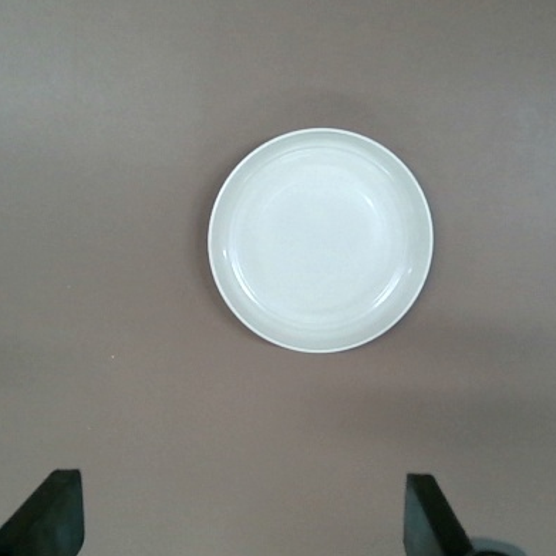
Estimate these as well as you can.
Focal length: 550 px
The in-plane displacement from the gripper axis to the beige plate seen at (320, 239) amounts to 4.6 centimetres to the right and 6.3 centimetres up.
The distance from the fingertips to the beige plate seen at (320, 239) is 35.6 centimetres.
